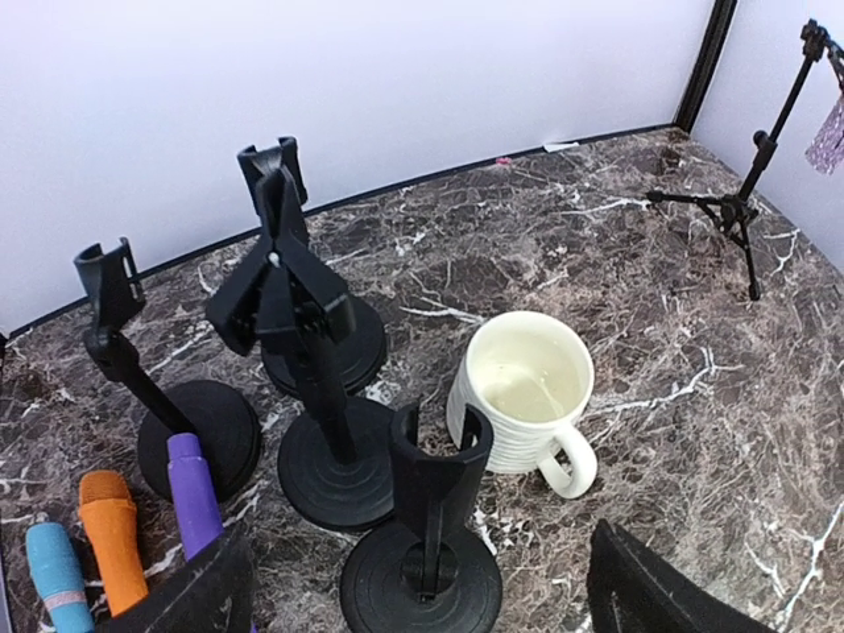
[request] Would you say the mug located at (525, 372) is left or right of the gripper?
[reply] right
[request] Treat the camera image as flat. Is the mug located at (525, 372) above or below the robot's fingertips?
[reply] above
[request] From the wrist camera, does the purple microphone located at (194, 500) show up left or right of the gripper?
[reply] left
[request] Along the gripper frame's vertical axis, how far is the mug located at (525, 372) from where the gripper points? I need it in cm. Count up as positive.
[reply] -9.9
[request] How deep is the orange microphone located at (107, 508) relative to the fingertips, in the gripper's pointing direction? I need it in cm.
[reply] 11.8
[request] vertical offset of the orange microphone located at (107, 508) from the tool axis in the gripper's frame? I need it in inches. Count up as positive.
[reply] -5.8
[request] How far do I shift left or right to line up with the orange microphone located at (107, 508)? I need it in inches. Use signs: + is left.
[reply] 8.9
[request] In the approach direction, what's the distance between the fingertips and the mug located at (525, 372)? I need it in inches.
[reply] 9.8
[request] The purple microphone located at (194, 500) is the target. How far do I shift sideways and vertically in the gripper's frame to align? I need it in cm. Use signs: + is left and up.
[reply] [15.3, -13.8]
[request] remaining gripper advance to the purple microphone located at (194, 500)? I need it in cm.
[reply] 13.4
